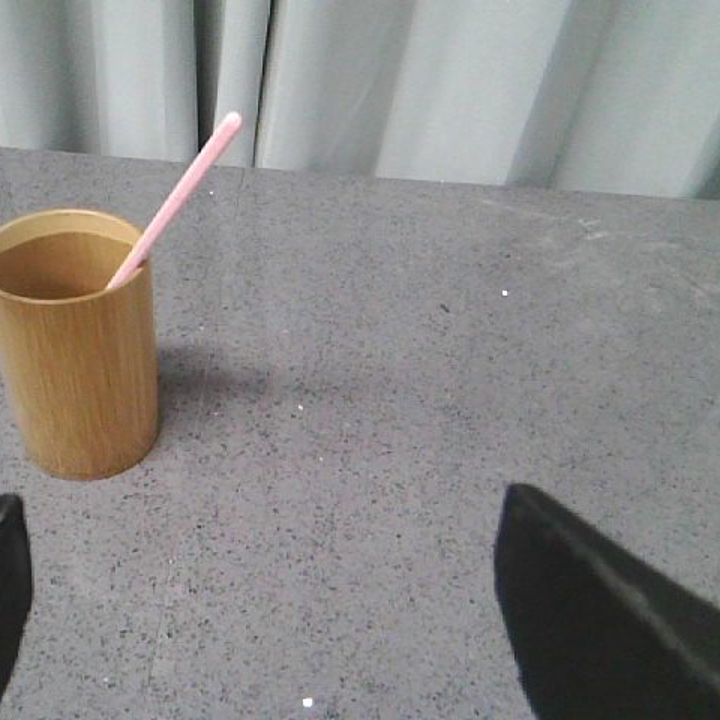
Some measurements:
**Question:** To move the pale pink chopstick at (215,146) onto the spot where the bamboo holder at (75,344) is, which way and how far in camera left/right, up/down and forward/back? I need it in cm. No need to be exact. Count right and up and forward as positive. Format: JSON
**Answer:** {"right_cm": -7, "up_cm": -8, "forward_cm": 5}

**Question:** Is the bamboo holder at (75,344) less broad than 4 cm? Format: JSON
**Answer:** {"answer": false}

